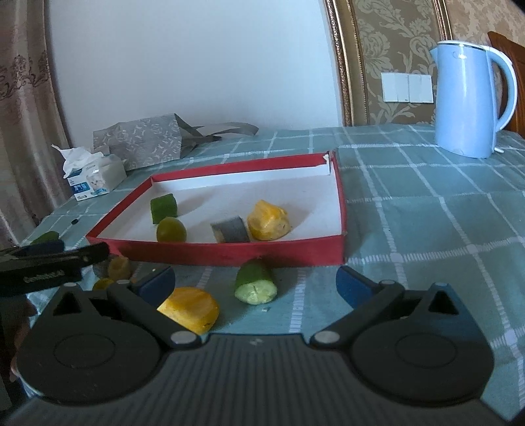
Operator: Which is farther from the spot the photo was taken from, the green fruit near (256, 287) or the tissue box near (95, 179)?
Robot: the tissue box
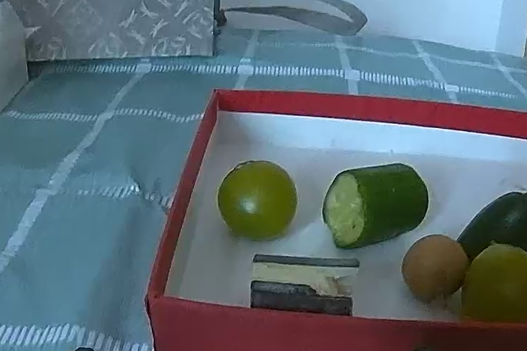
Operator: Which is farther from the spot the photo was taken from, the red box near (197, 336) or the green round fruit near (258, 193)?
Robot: the green round fruit
